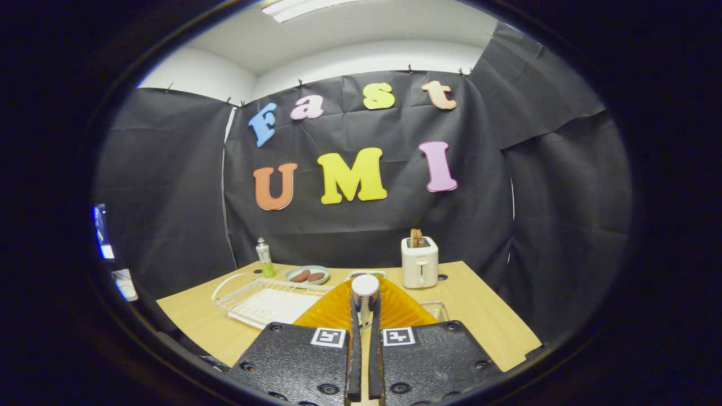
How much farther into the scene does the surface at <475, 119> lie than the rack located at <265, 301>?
It's 13 in farther away.

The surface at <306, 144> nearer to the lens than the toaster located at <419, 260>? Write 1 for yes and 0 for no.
0

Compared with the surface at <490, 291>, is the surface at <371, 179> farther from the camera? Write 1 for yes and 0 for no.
1

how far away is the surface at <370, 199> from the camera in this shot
Looks like 36 in.

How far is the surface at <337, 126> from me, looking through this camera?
Roughly 36 in from the viewpoint.

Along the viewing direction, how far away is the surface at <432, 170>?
It's roughly 34 in from the lens.

